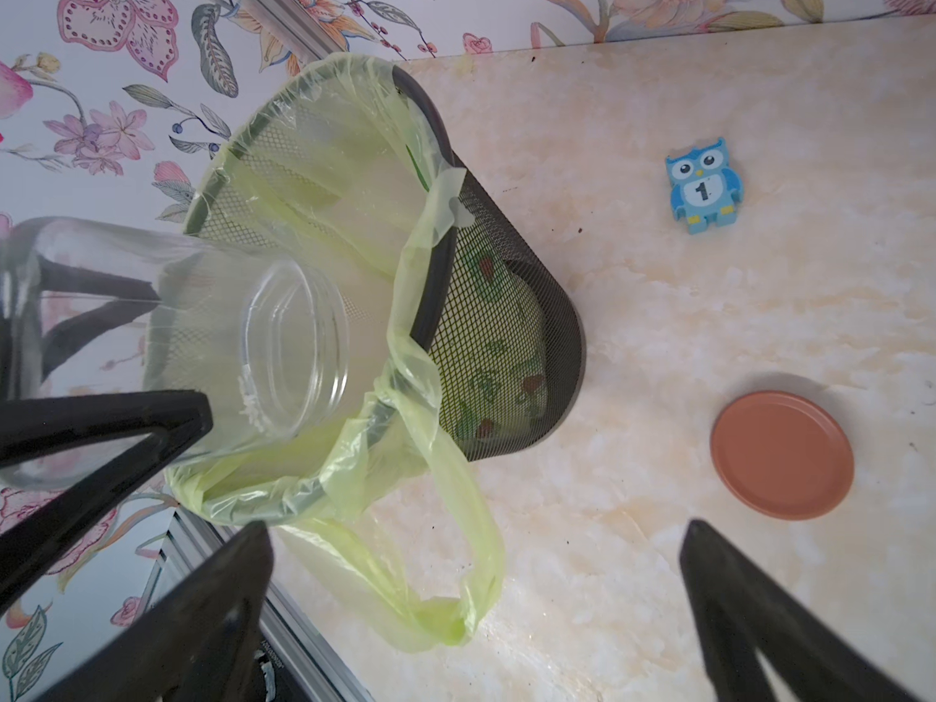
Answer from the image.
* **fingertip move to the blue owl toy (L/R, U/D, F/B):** right 20 centimetres, then up 2 centimetres, then forward 30 centimetres
